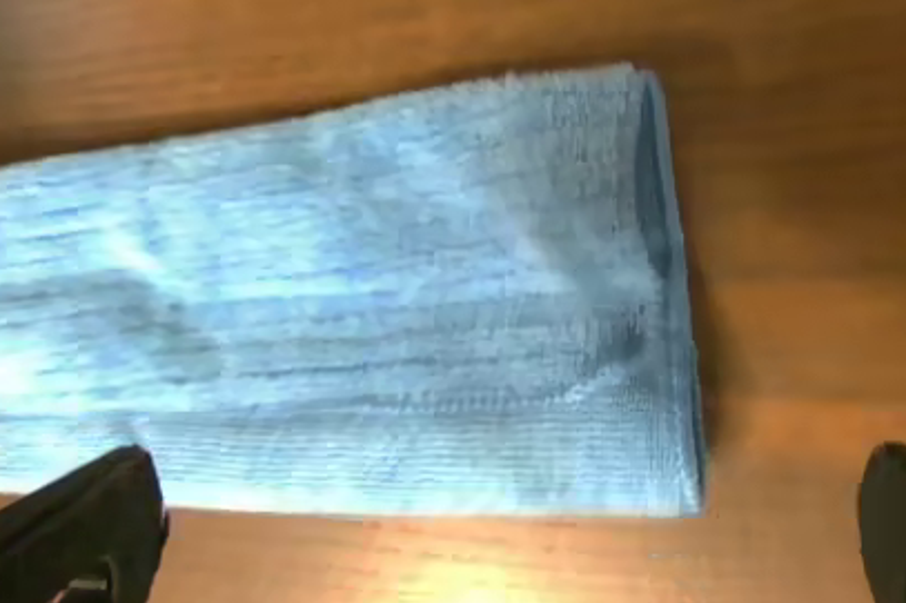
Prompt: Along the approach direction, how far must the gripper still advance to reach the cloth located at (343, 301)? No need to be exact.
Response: 101 mm

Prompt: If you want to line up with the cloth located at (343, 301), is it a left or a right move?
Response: Left

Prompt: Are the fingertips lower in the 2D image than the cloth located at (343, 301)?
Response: Yes

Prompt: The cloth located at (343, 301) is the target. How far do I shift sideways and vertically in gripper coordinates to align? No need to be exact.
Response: 43 mm left / 26 mm down

